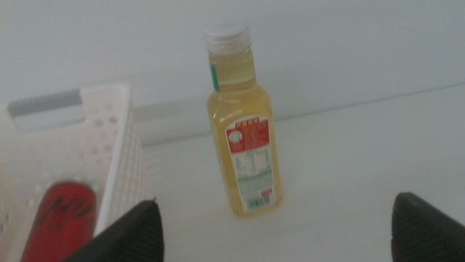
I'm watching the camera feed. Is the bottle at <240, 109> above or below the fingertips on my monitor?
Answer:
above
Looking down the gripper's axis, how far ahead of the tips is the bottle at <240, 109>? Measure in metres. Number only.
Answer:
0.238
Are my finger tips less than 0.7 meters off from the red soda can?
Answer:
yes
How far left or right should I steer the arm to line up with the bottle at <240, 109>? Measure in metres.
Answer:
left by 0.027
